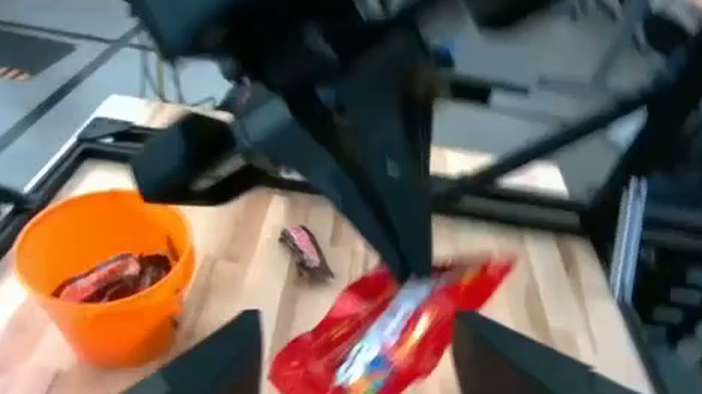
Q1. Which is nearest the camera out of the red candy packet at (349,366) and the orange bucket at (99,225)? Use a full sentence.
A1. Measured from the camera, the closer of the red candy packet at (349,366) and the orange bucket at (99,225) is the red candy packet.

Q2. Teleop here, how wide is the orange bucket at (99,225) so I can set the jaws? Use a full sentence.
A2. The physical width of the orange bucket at (99,225) comes out to 5.6 inches.

